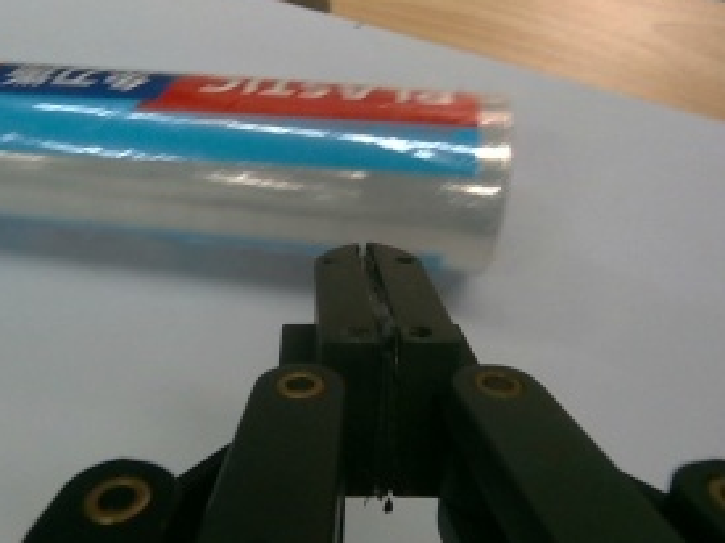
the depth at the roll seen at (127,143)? It's 16.8 centimeters away.
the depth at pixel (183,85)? It's 17.4 centimeters away.
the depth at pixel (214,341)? It's 20.6 centimeters away.
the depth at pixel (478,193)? It's 16.7 centimeters away.
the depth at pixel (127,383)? It's 19.9 centimeters away.
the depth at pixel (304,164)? It's 16.8 centimeters away.
